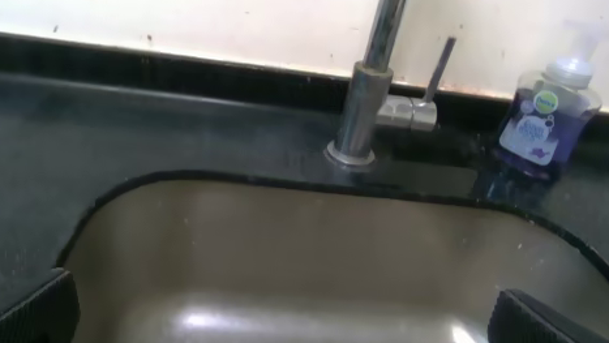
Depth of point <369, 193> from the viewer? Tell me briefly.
It's 40.5cm away.
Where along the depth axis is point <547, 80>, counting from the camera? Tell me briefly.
About 43.7cm.
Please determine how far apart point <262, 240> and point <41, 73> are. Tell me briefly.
Estimated: 30.3cm.
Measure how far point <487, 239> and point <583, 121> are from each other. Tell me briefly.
It's about 15.3cm.
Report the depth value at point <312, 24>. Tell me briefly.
Its depth is about 45.9cm.
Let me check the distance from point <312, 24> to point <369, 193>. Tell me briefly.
About 19.6cm, straight-line.
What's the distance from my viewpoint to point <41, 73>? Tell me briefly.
Around 44.8cm.
